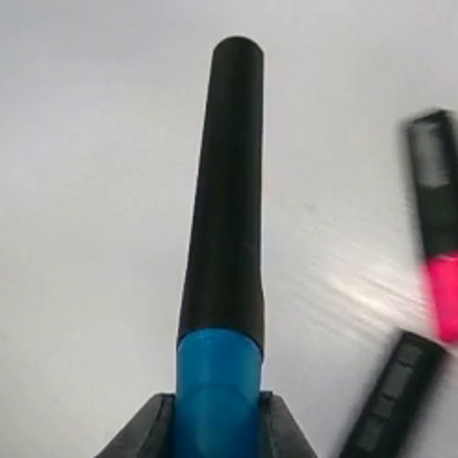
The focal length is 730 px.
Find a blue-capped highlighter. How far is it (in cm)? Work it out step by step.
Pixel: (221, 319)
Opposite edges: (185, 281), (259, 283)
Size in pixels = √((259 - 185)² + (283 - 281)²) = 74 px
Actual size ≈ 1.5 cm
Depth = focal length × actual size / size in pixels = 730 × 1.5 / 74 = 14.8 cm
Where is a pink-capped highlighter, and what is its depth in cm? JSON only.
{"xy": [457, 267], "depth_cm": 29.5}
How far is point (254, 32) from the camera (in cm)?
40.4
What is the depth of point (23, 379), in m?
0.436
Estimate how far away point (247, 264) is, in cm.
14.7
